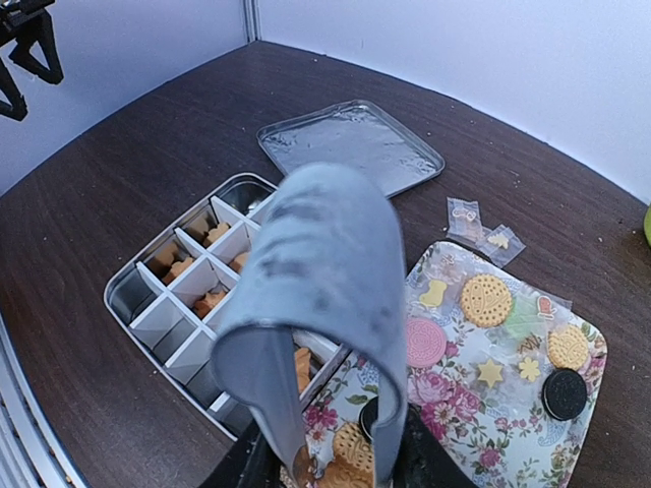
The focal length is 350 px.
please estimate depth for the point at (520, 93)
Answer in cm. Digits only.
47.3
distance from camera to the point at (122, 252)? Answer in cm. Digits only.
33.2
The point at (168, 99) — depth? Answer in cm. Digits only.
53.8
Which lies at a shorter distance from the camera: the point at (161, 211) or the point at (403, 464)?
point at (403, 464)
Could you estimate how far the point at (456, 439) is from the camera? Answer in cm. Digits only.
22.2
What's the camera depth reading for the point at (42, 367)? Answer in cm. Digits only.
24.4
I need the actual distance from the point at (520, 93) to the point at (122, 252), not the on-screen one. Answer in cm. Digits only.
61.3
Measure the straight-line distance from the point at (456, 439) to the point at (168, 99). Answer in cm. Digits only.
64.4
